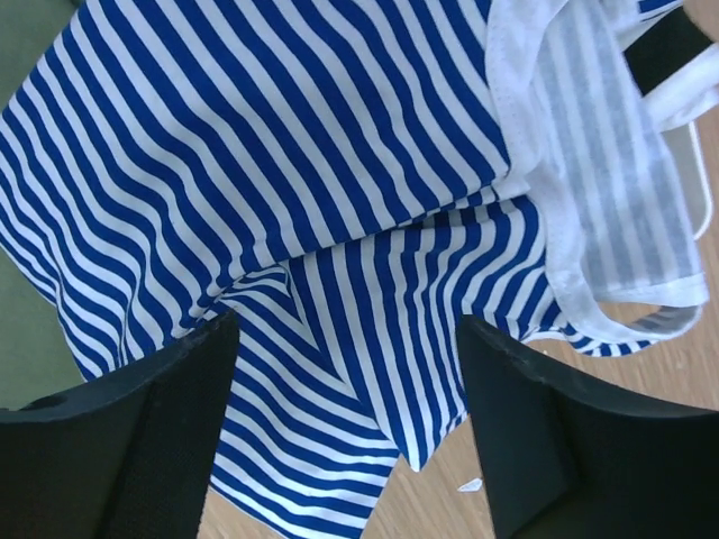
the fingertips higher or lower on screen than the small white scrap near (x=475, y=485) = higher
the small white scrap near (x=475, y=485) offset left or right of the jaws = right 26 millimetres
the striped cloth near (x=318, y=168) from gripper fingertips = 53 millimetres
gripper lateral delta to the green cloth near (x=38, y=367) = left 140 millimetres
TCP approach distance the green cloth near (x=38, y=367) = 11 millimetres
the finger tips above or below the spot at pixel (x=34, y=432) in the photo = above
